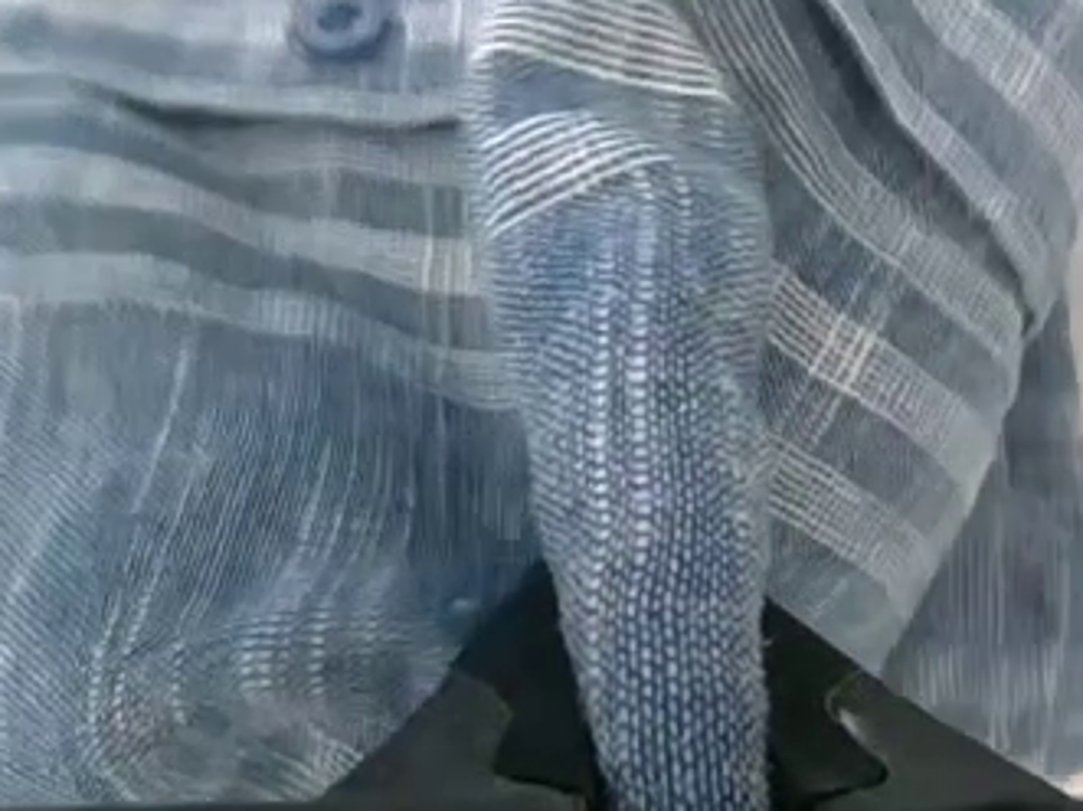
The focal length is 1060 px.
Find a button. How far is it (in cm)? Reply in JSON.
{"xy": [341, 24], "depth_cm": 15.8}
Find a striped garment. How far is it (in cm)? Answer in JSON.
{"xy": [253, 63], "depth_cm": 15.6}
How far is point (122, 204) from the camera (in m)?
0.141
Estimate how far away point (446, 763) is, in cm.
6.2
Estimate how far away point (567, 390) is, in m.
0.083
